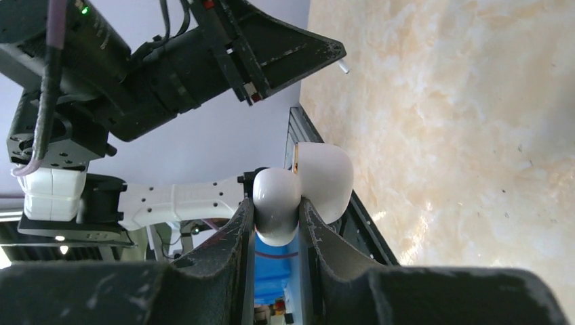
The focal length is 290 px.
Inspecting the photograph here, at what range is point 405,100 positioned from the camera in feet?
0.979

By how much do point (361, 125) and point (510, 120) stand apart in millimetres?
211

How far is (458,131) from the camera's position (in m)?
0.234

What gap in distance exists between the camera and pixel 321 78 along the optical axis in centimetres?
54.2

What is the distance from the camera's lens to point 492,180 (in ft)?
0.674

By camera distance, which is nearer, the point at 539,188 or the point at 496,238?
the point at 539,188

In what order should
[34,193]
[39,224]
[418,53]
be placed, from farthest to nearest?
[39,224]
[34,193]
[418,53]

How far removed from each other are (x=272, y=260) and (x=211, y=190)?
444 mm

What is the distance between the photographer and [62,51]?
16.9cm

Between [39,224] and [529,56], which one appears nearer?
[529,56]

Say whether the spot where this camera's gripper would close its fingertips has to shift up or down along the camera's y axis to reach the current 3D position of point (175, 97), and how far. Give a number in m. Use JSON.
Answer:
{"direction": "up", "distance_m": 0.075}

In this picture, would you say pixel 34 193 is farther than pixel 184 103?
Yes

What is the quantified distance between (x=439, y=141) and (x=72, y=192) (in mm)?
402

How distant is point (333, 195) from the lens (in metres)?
0.145

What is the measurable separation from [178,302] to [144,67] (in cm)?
22.5

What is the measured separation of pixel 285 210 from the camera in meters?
0.129

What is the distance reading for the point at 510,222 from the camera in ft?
0.634

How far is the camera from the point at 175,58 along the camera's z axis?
22.6cm

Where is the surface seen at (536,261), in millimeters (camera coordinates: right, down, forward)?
(153, 60, 179)

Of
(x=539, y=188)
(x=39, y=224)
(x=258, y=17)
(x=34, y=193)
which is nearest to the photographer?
(x=539, y=188)

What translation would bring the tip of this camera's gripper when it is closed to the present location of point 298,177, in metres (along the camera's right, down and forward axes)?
(0.009, -0.015, -0.011)

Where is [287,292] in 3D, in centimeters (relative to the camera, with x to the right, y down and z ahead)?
(-0.2, 38.7, 88.2)

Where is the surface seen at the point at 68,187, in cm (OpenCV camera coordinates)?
(-25.4, 2.7, 33.5)

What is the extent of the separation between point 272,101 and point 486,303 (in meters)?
0.751

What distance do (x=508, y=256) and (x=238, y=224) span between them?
0.638 ft

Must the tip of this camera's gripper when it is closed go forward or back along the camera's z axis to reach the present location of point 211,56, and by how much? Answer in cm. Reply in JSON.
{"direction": "forward", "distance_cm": 7.8}

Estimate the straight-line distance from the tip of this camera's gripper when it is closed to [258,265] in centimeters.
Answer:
73.0
